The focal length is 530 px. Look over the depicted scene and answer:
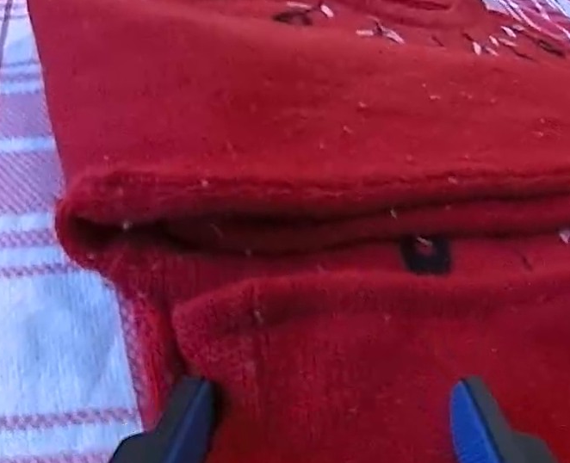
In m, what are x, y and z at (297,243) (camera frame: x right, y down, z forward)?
(0.004, 0.003, 0.151)

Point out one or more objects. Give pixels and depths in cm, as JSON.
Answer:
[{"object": "red knitted sweater", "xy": [392, 149], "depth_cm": 17.7}]

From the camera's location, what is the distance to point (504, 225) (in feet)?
0.59

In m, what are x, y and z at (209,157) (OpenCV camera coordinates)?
(-0.021, -0.021, 0.147)

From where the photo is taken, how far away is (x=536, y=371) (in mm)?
139

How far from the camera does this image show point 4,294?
13.2 cm

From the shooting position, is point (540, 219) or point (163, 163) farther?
point (540, 219)

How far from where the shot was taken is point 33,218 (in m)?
0.15

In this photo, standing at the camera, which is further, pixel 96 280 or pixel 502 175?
pixel 502 175

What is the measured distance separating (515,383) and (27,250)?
147 mm

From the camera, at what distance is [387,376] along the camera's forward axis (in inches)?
5.06

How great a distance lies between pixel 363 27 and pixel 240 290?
203 millimetres

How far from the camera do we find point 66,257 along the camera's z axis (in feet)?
0.47

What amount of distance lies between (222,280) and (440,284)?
0.206 feet

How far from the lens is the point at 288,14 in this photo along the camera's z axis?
0.875 feet

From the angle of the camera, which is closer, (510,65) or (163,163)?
(163,163)

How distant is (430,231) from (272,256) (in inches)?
2.25

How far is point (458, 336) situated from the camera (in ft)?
0.46
